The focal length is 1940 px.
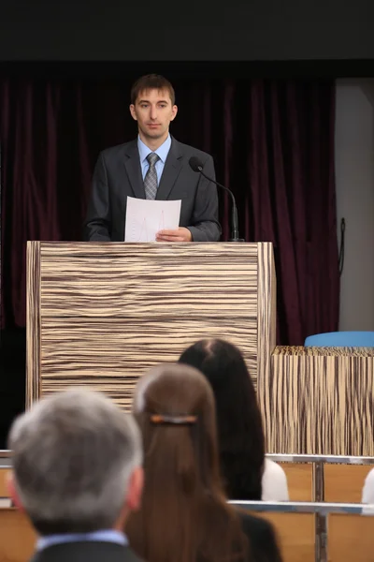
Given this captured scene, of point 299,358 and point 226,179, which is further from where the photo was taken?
point 226,179

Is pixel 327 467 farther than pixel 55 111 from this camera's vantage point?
No

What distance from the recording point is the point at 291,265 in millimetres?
12133

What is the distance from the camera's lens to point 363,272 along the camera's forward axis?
12.5 m

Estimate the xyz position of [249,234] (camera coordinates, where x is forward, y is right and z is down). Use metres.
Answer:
(12.27, 0.39, -0.29)

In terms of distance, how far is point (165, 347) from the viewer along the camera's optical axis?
5762 millimetres

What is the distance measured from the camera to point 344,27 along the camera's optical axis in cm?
988

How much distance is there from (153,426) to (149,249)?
3402mm

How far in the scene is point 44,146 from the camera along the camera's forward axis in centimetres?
1239

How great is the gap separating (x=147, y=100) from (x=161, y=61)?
3.14m

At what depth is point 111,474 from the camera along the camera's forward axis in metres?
1.74

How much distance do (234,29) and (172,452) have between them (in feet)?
25.3

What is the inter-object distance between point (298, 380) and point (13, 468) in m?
4.04

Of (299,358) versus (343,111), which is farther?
(343,111)

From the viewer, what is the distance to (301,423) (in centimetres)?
577

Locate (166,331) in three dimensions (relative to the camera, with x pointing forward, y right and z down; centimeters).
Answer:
(578, -6, 15)

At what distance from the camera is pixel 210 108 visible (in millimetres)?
12273

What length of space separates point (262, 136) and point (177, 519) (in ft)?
32.4

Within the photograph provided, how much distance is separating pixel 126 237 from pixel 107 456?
14.1 ft

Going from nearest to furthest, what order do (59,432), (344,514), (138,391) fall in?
(59,432)
(138,391)
(344,514)

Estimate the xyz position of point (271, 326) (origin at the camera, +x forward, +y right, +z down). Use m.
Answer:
(5.90, 0.26, 0.14)

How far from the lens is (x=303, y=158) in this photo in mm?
12305

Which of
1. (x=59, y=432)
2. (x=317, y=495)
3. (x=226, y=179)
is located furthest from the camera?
(x=226, y=179)
